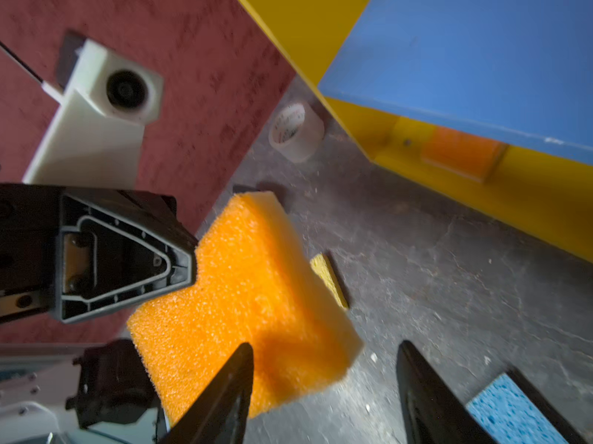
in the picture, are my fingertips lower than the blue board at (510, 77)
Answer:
Yes.
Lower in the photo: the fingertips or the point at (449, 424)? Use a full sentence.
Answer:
The point at (449, 424) is lower in the photo.
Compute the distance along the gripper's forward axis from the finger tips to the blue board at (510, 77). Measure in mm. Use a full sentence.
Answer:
In the gripper's forward direction, the gap from the tips to the blue board at (510, 77) measures 91mm.
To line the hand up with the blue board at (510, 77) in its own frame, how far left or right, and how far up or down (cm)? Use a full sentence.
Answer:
The in-plane displacement from the gripper axis to the blue board at (510, 77) amounts to 10.5cm to the right and 9.0cm up.
